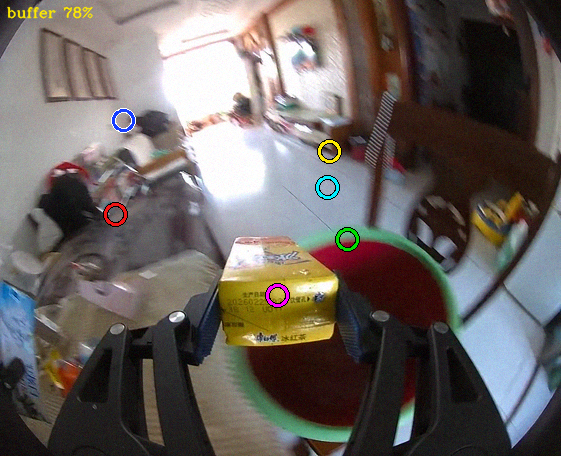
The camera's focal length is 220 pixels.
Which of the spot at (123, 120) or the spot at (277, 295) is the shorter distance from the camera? The spot at (277, 295)
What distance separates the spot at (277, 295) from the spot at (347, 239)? Roughly 0.20 m
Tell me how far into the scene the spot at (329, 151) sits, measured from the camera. Roughly 2.52 m
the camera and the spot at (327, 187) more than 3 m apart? No
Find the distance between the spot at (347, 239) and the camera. Roughly 0.27 m
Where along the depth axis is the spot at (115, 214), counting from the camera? Roughly 0.62 m
